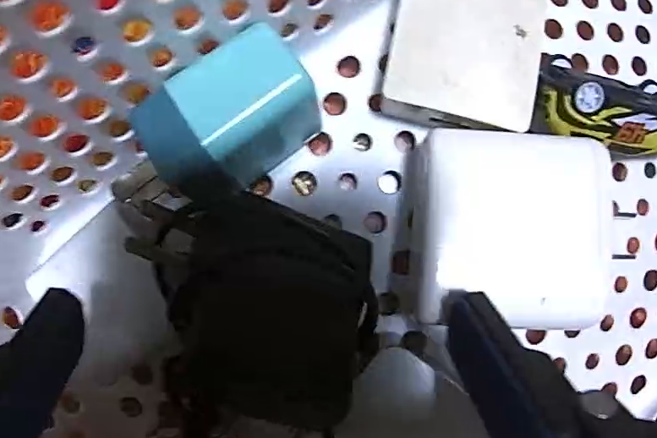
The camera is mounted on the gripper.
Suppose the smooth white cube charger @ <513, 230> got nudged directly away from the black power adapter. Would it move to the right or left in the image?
right
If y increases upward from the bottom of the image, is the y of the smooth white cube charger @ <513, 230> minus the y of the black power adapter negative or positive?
positive
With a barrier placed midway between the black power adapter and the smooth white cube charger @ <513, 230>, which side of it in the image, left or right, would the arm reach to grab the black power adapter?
left
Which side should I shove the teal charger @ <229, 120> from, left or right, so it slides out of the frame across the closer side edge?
right
